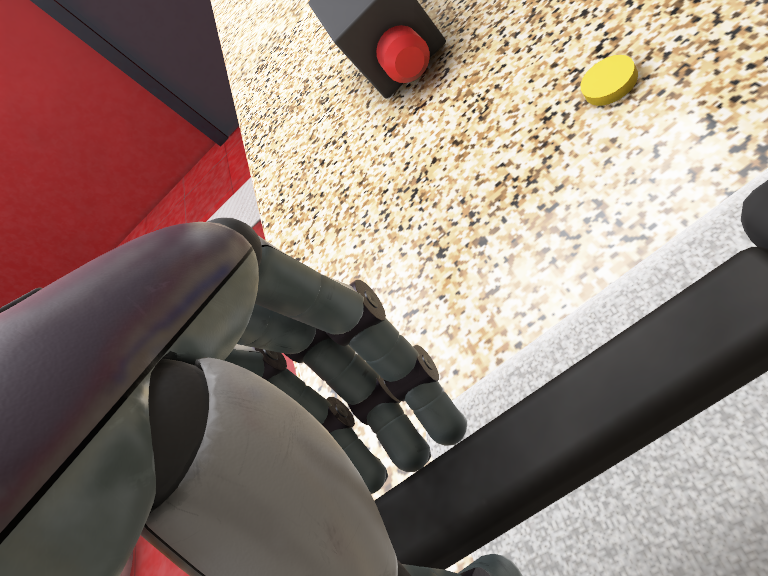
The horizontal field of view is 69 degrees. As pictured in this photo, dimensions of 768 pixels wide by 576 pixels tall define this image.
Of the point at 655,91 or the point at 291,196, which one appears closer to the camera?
the point at 655,91

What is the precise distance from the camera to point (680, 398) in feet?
0.476

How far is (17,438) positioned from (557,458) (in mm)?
133

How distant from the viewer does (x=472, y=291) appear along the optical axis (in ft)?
1.236

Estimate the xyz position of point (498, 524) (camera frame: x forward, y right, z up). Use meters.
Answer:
(0.161, 0.033, -0.068)

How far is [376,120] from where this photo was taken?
0.557 meters

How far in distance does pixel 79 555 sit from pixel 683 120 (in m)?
0.370

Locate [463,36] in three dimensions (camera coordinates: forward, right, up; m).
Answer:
(0.528, 0.075, 0.237)

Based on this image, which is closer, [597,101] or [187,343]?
[187,343]

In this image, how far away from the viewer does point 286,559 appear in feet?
0.272

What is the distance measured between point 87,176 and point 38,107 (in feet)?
1.437

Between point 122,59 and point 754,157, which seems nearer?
point 754,157

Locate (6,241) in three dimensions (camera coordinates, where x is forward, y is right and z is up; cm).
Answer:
(334.4, -224.9, 27.7)

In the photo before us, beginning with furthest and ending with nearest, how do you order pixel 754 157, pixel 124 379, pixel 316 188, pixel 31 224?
1. pixel 31 224
2. pixel 316 188
3. pixel 754 157
4. pixel 124 379

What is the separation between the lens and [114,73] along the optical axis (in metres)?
2.924

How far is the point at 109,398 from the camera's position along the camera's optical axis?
0.230 feet

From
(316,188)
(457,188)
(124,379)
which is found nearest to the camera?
(124,379)

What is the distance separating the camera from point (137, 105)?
3.059 meters

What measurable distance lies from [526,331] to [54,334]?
293mm

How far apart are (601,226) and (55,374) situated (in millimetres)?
322

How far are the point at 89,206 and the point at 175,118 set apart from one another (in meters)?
0.772

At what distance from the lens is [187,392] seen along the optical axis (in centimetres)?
8.1

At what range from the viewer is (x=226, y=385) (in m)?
0.084
